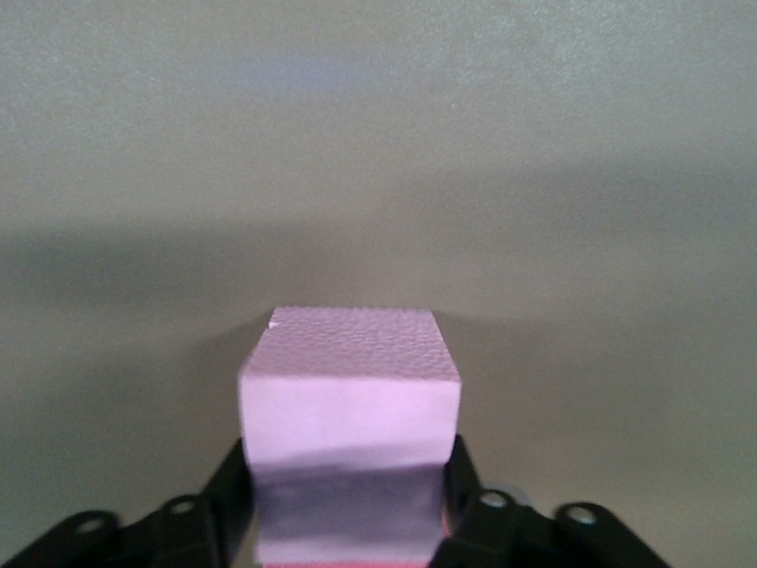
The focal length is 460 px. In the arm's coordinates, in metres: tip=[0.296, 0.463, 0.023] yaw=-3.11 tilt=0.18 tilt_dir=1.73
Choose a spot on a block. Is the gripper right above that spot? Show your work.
Block: at (350, 389)
Where the gripper would land: (351, 452)
Offset right in the picture ~ 0.002 m
Offset up in the picture ~ 0.045 m
Picture right, in the arm's axes = (cos(yaw), sin(yaw)) = (cos(-3.11), sin(-3.11)) = (-1.000, -0.032)
Picture up, in the arm's axes = (-sin(yaw), cos(yaw)) = (0.032, -1.000)
Move = offset right * picture right + offset up * picture up = 0.002 * (-1.000, -0.032) + 0.045 * (0.032, -1.000) = (-0.001, -0.045) m
Target = tip + move = (0.296, 0.463) + (-0.001, -0.045) = (0.295, 0.418) m
Distance to move = sqrt((-0.001)**2 + (-0.045)**2) = 0.045 m
Lined up (within 0.02 m)? 0.045 >= 0.02, so no
